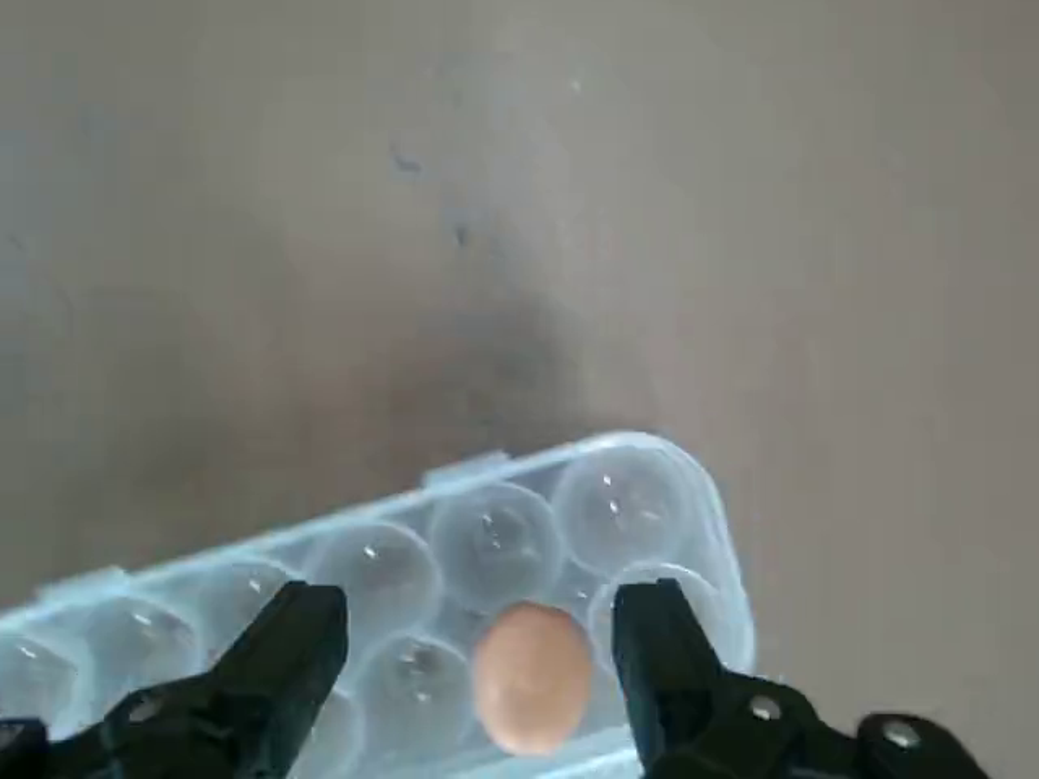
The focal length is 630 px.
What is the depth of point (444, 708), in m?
0.244
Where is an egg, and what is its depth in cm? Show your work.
Pixel: (531, 658)
Opposite edges: (474, 679), (590, 679)
Size in pixels = 590 - 474 = 116 px
Real size ~ 4.1 cm
Distance = focal length * real size / size in pixels = 630 * 4.1 / 116 = 22.3 cm
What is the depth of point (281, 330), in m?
0.245
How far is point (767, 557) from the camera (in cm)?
25.8
